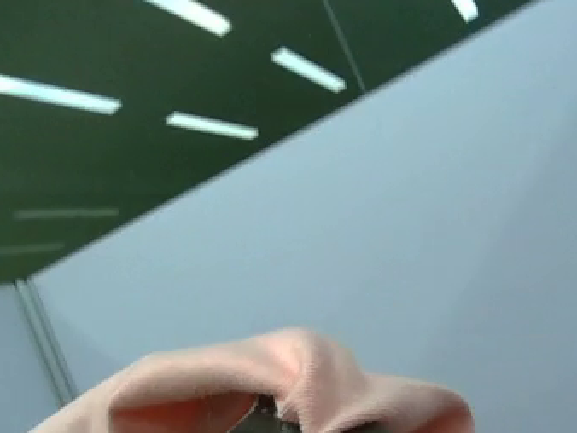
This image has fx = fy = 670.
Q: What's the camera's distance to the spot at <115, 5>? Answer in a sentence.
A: In this image, the depth of the spot at <115, 5> is roughly 2300 millimeters.
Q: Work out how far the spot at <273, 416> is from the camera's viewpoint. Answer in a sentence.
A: From the lens, the spot at <273, 416> is about 105 millimeters away.
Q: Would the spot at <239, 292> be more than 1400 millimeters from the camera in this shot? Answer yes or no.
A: No
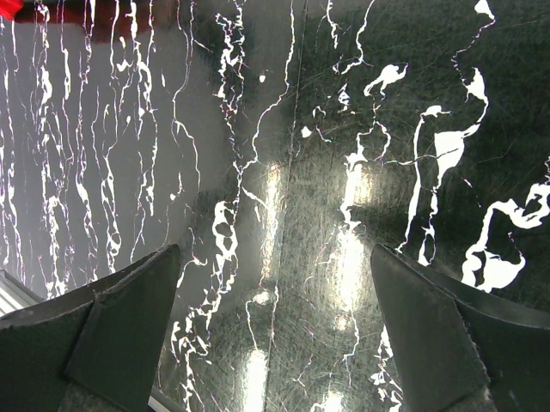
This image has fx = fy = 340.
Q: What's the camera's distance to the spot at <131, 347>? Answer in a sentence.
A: In this image, the depth of the spot at <131, 347> is roughly 102 millimeters.
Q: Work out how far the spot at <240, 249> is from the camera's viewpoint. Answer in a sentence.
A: From the lens, the spot at <240, 249> is about 245 millimeters away.
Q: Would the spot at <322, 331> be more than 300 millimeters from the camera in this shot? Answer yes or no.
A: No
